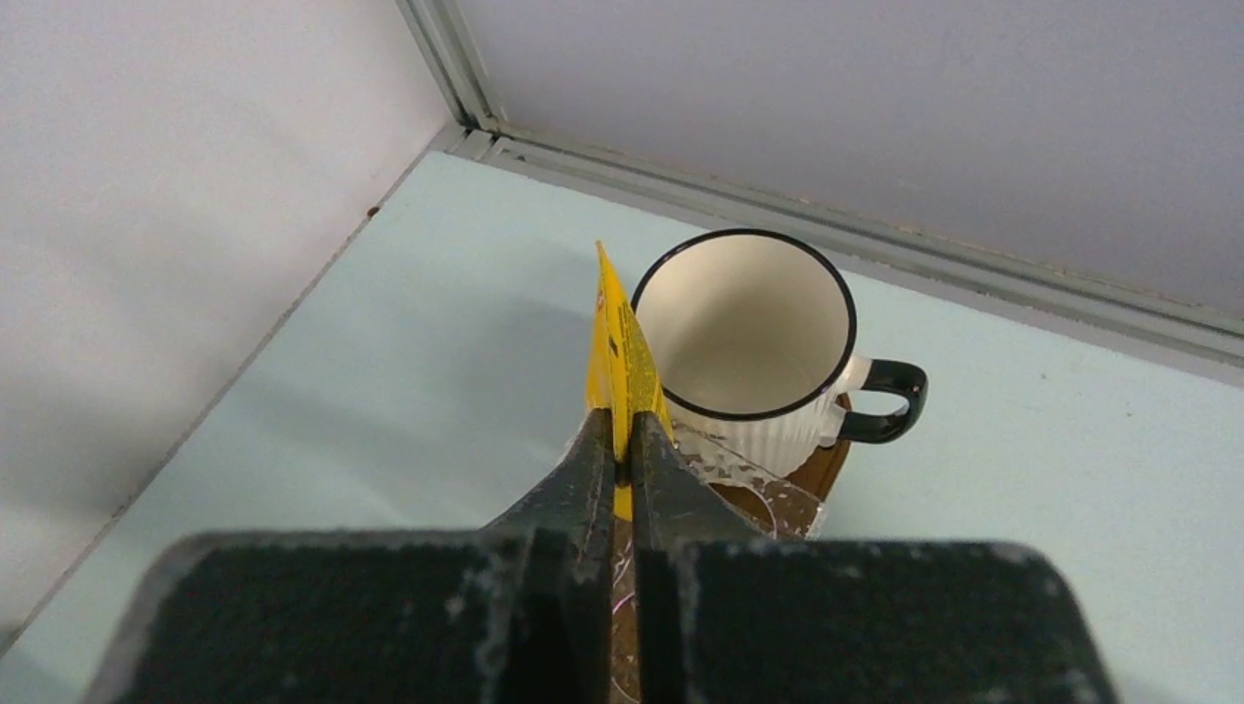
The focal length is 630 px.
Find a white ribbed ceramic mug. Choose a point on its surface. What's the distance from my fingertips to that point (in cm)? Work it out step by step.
Where the fingertips would meet: pixel (624, 427), depth ≈ 14.9 cm
White ribbed ceramic mug: pixel (744, 307), depth ≈ 29.6 cm
Forward = object depth - fingertip depth = 29.6 - 14.9 = 14.7 cm
Right of the fingertips ≈ 5.5 cm
Down from the fingertips ≈ -3.9 cm
Straight-line distance = sqrt(forward^2 + right^2 + down^2) = sqrt(14.7^2 + 5.5^2 + (-3.9)^2) = 16.2 cm
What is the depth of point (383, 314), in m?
0.449
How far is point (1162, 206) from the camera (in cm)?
34.8
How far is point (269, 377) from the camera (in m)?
0.442
